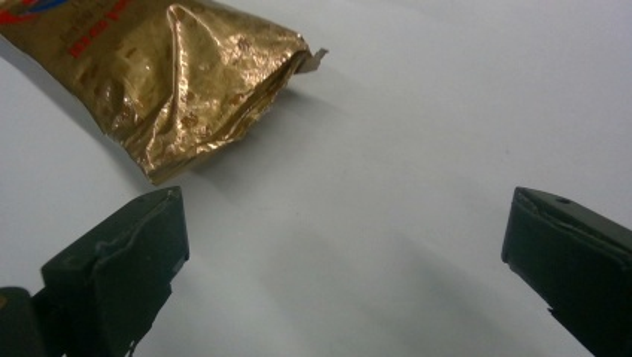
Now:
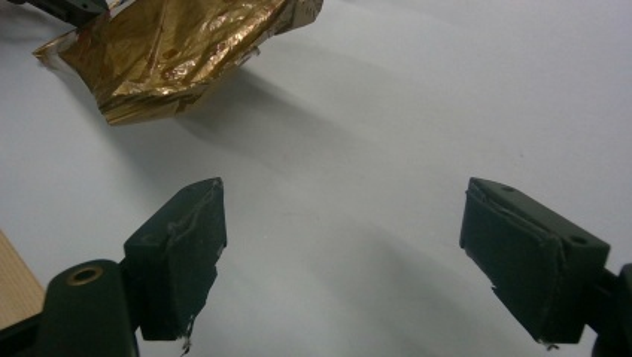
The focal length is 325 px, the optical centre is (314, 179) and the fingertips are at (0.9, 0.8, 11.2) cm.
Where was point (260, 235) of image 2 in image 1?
[230, 234]
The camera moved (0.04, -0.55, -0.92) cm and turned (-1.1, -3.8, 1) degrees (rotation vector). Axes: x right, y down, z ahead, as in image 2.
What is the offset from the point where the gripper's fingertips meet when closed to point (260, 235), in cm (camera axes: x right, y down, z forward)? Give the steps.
In image 1: (230, 234)
Lens distortion: small
Corrected for the turn = (230, 234) rotated by (1.1, 3.8, -1) degrees = (254, 228)
Shift in y = 228 - 235 = -7 px, too small to triangulate
Estimated depth ≈ 14.2 cm
Right of the camera = (x - centre x) · depth / focal length = (260 - 314) · 14.2 / 325 = -2.4 cm
Down from the camera = (y - centre y) · depth / focal length = (235 - 179) · 14.2 / 325 = 2.4 cm
Offset = (right, down, depth) - fingertips = (-2.4, 2.4, 14.2) - (0.9, 0.8, 11.2) = (-3.3, 1.6, 3.0) cm
Between the fingers? no
